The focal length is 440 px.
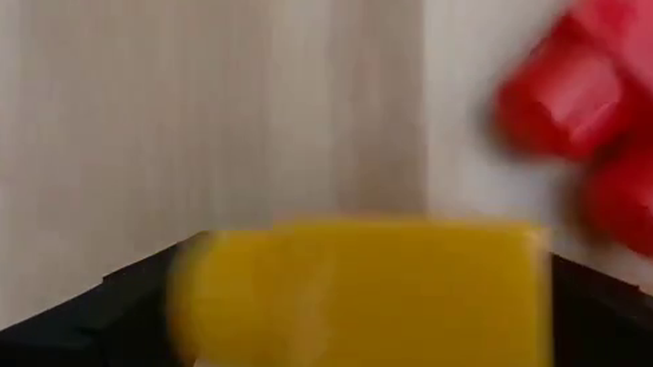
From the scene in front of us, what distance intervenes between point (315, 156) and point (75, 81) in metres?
0.09

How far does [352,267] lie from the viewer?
66mm

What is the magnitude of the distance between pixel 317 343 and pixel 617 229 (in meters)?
0.08

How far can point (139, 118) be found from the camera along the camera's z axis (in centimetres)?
14.6

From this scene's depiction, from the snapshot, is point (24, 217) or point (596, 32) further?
point (24, 217)

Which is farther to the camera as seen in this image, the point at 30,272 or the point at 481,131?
the point at 30,272

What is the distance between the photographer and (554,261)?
88 millimetres

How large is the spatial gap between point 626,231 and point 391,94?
7.1 cm

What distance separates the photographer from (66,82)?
5.98 inches

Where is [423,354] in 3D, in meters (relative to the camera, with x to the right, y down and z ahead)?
(0.014, 0.024, 0.063)

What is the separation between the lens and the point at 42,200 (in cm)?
15.1

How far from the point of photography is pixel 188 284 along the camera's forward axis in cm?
7.6

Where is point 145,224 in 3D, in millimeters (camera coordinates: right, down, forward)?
(-61, 14, 144)

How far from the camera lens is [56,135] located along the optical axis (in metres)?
0.15

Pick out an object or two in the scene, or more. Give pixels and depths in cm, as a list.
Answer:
- red block (637, 131): 9.9 cm
- yellow block (355, 299): 6.5 cm

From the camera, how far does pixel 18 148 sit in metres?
0.15

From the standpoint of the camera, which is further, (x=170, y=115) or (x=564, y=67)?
(x=170, y=115)
